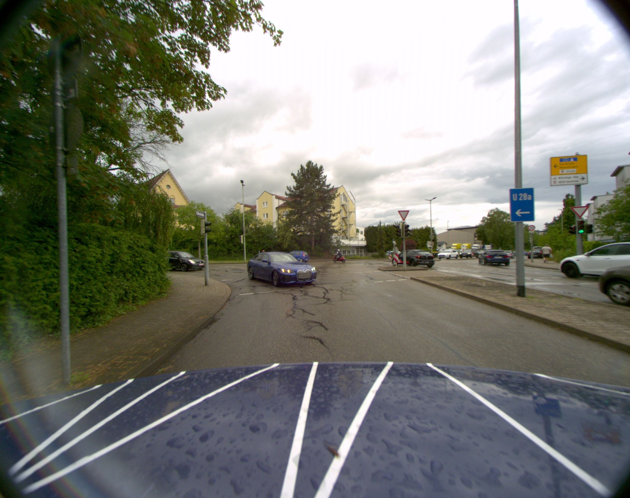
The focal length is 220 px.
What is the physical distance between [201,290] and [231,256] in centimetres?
2763

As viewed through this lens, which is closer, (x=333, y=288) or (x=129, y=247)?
(x=129, y=247)

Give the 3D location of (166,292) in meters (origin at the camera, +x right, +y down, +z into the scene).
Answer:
(-5.47, 1.48, 8.08)

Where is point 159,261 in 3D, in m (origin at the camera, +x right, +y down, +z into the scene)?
(-4.90, 0.32, 6.90)

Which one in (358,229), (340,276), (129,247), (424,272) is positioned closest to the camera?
(129,247)

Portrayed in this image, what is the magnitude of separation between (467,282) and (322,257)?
2834 cm

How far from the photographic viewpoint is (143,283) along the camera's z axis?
6.00m

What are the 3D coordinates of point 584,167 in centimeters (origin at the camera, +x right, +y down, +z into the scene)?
(1629, -505, 1340)

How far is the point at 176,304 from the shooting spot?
6585 millimetres

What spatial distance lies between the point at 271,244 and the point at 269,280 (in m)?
25.6

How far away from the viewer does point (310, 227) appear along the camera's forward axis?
34.2 m

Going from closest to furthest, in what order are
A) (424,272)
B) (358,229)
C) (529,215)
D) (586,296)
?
(529,215) < (586,296) < (424,272) < (358,229)

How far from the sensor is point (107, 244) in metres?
4.79

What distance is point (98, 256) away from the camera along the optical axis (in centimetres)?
437

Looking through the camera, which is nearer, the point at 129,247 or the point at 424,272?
the point at 129,247

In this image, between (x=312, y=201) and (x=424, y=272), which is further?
(x=312, y=201)

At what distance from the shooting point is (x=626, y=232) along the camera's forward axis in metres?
12.1

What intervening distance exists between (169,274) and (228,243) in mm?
29190

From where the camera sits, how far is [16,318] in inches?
125

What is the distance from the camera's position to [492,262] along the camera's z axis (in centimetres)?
1884

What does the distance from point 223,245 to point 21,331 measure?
115 ft

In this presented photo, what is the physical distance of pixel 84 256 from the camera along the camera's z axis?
3.97 m

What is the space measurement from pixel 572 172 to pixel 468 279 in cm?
1113
